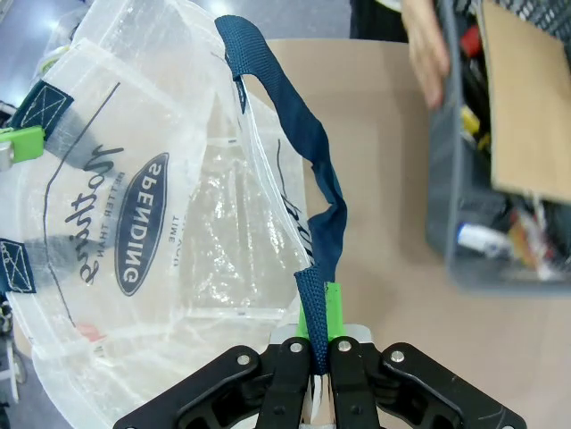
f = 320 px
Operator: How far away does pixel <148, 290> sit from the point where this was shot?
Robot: Approximately 319 mm
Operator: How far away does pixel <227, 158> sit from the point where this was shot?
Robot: Approximately 363 mm
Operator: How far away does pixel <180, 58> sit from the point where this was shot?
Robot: Approximately 227 mm
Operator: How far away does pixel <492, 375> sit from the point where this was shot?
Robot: Approximately 336 mm
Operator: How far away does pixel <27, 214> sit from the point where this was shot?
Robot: Approximately 183 mm
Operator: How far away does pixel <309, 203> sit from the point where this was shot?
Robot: Approximately 387 mm
